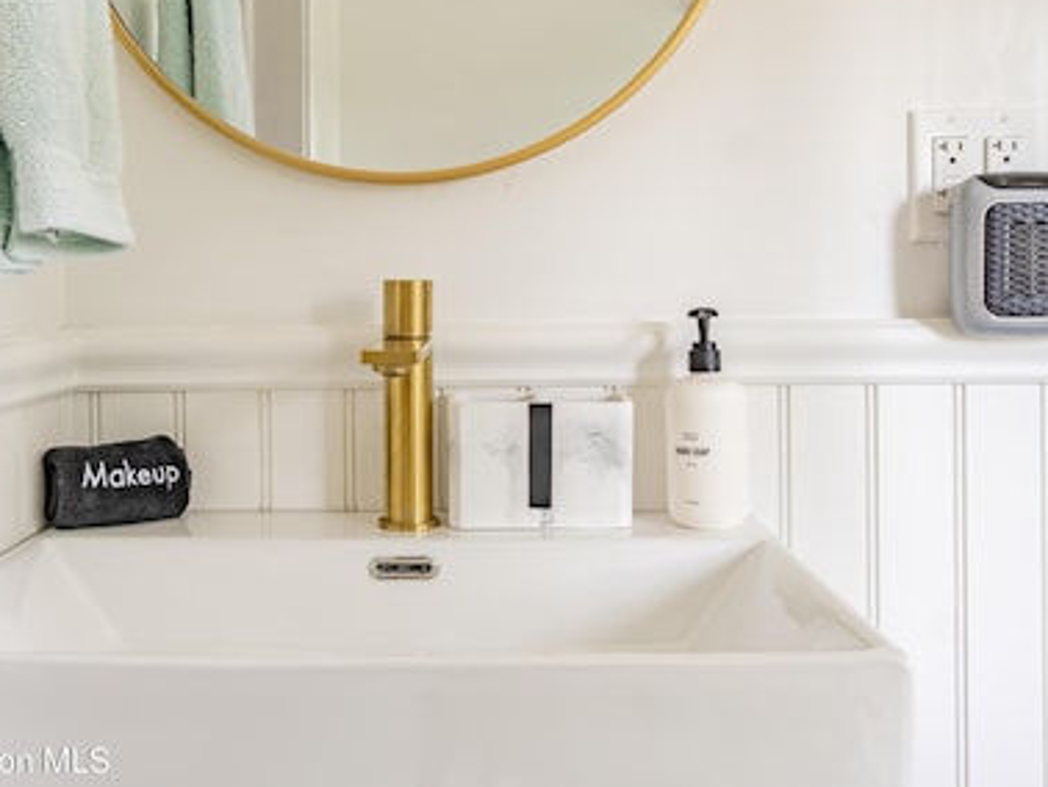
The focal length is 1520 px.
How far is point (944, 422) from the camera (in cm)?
125.5
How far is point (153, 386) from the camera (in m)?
1.265
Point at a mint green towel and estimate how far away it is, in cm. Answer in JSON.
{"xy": [12, 37], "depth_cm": 98.1}
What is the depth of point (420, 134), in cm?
125.7
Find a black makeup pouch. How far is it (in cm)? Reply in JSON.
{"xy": [117, 483], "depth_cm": 119.6}
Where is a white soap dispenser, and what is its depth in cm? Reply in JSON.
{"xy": [708, 439], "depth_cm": 116.9}
